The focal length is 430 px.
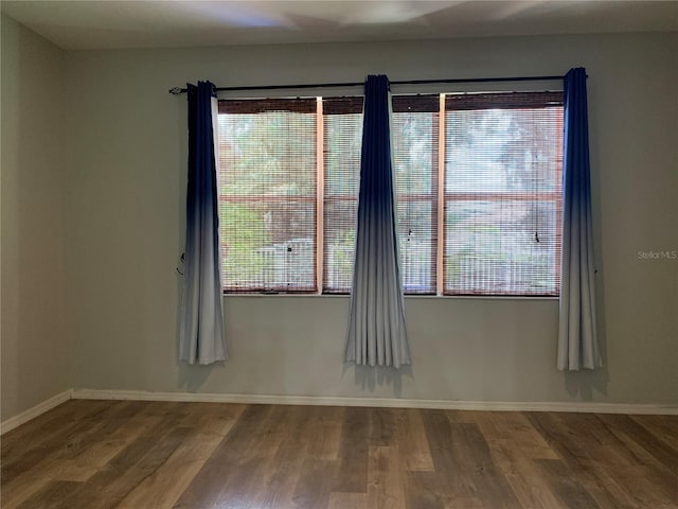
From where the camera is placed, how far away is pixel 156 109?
11.1 ft

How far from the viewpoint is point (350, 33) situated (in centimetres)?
315

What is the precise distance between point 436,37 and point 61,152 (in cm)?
308

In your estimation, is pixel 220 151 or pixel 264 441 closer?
pixel 264 441

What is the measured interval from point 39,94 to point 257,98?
1624 mm

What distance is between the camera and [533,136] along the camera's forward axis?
10.5 ft

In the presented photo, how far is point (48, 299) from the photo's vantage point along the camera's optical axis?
332 centimetres

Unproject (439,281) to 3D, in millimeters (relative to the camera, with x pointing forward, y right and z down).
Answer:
(3295, 772, 208)

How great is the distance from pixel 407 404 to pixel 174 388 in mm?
1870

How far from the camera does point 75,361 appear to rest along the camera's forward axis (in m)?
3.52

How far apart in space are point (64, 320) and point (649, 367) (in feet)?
15.0

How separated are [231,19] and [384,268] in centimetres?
205

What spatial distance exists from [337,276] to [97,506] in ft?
6.63

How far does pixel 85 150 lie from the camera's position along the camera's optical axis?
11.3 ft

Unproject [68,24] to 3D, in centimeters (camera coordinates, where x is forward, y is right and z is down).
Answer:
(304, -193, -163)

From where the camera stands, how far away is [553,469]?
2441mm

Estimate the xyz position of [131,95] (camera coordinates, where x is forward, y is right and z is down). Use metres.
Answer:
(3.41, -1.65, -1.26)

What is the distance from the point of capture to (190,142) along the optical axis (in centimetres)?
327

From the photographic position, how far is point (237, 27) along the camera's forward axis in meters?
3.06

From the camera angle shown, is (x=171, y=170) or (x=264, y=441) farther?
(x=171, y=170)
